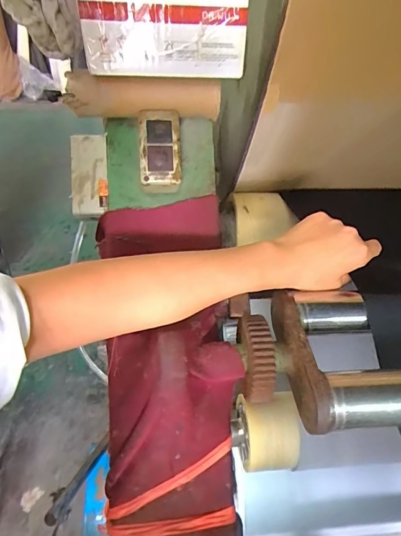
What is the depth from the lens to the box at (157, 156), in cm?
40.9
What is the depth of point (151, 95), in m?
0.394
